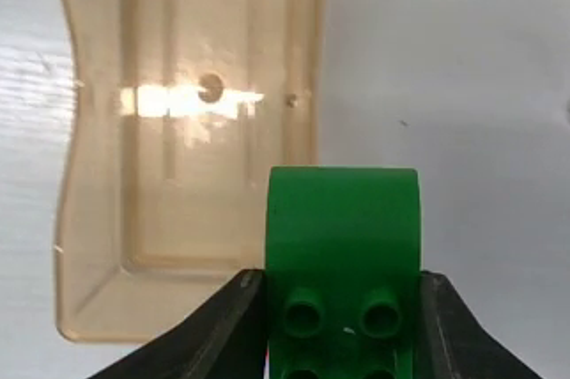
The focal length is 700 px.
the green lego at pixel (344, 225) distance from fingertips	1.7 centimetres
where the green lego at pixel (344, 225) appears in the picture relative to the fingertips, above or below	above
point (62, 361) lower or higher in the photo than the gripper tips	lower
